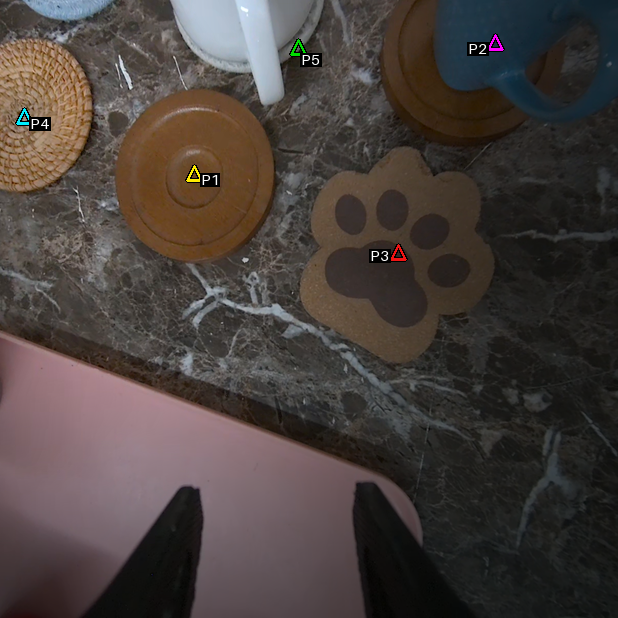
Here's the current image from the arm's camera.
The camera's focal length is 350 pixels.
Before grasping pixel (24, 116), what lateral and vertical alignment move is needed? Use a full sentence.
In the wrist camera view, aligning the jaws with pixel (24, 116) takes a move of 18.2 centimetres left and 9.0 centimetres up.
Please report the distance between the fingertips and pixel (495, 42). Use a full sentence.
Measured at the fingertips, my distance to pixel (495, 42) is 21.6 centimetres.
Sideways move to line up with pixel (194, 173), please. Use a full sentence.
The TCP must translate sideways to align with pixel (194, 173), by 5.4 centimetres left.
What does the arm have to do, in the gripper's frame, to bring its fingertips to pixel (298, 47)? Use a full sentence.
The three-part move needed to put the fingertips on pixel (298, 47) is 1.7 centimetres right, 12.9 centimetres up and 21.9 centimetres forward.
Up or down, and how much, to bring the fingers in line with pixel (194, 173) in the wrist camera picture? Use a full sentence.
In the wrist camera image, the vertical offset of pixel (194, 173) from the gripper's pointing line is 5.7 centimetres up.
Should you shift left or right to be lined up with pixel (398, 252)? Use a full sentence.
Relative to my fingers, pixel (398, 252) is on my right.
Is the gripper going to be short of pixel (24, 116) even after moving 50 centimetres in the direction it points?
no
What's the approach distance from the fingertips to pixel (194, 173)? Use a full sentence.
The axial distance from the jaws to pixel (194, 173) is 18.7 centimetres.
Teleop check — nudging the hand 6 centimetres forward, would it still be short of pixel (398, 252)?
yes
